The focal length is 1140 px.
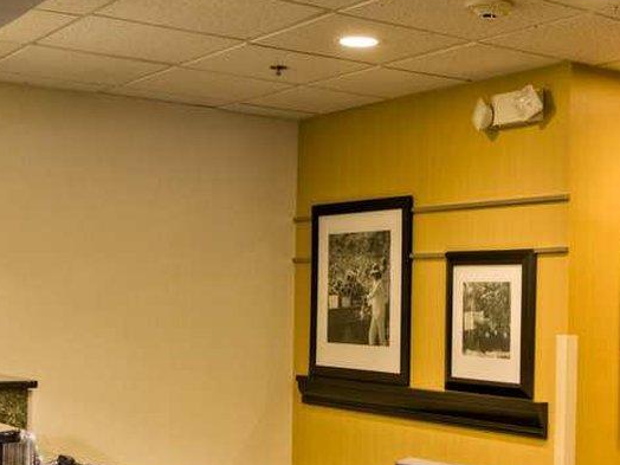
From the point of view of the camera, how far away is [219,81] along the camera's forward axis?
6686mm

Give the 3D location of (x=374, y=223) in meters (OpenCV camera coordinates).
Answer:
(0.41, -0.06, 7.10)

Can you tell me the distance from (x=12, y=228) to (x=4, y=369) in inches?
32.7

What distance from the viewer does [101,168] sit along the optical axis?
24.2 ft

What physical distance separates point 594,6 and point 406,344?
268cm

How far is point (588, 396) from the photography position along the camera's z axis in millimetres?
5602

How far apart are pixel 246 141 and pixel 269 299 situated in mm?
1082

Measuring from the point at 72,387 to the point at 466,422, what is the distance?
251 cm

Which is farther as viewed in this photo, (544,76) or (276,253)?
(276,253)

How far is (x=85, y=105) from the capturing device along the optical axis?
7339mm

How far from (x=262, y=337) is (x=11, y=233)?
177cm

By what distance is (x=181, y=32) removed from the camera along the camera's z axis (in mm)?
5511

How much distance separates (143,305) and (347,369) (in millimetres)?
1355

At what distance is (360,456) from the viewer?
7086mm

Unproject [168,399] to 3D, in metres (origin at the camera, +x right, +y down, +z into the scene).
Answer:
(-0.89, 1.08, 7.50)

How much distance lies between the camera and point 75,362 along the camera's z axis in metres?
7.22

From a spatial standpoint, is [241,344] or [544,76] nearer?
[544,76]

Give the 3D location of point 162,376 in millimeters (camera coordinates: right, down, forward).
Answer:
(-927, 933, 7494)

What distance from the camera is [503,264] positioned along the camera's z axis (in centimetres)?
597

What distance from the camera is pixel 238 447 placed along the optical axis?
7708 millimetres

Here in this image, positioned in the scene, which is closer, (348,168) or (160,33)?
(160,33)
